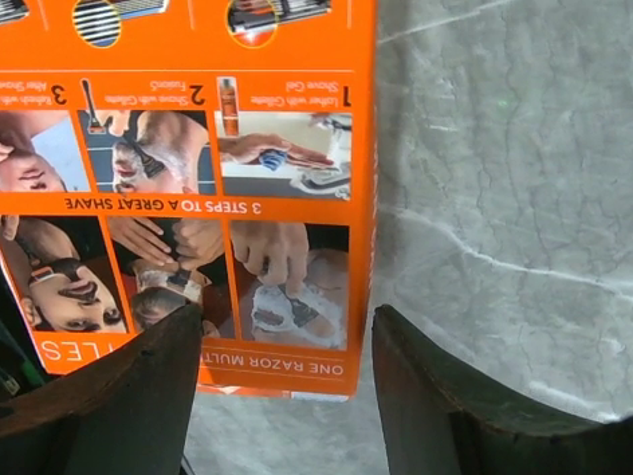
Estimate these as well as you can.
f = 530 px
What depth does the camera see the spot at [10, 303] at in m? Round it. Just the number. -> 0.18
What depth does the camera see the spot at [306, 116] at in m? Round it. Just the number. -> 0.11
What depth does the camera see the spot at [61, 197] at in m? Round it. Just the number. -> 0.13
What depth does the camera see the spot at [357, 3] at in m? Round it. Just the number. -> 0.10
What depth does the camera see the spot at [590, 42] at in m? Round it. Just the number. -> 0.12
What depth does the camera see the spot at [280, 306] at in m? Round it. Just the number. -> 0.14
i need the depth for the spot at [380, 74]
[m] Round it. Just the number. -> 0.13
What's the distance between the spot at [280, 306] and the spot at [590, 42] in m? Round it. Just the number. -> 0.10
